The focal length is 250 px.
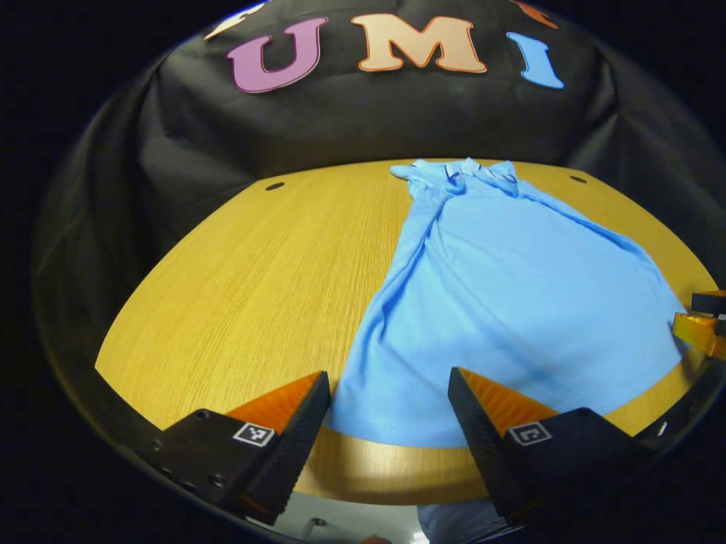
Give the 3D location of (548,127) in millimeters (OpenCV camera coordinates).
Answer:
(534, -507, 431)

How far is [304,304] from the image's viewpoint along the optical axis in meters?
0.22

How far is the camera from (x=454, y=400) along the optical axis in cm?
12.0

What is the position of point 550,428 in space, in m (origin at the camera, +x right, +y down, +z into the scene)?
(0.069, 0.069, 0.051)

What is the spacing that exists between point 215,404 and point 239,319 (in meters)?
0.10

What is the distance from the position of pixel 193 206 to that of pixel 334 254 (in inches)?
28.81

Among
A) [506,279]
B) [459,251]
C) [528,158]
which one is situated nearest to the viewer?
[506,279]

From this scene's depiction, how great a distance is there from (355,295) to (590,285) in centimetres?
24.1

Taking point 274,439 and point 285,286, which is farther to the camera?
point 285,286

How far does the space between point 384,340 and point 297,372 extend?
7.3cm

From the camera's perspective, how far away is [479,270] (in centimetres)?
21.2

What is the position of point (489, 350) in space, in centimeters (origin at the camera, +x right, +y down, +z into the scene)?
(9.0, 6.6, 14.9)

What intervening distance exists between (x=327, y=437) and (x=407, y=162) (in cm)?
65.5

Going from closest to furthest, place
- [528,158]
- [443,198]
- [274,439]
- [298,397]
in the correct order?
[274,439]
[298,397]
[443,198]
[528,158]

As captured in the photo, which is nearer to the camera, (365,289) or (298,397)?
(298,397)

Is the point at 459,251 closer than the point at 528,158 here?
Yes

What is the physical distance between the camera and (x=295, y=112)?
514mm

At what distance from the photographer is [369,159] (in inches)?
24.55

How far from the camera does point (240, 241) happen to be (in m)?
0.35

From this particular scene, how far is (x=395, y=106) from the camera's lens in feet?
1.61

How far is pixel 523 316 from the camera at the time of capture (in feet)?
0.53

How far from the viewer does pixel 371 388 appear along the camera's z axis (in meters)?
0.15

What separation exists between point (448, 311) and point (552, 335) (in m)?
0.09
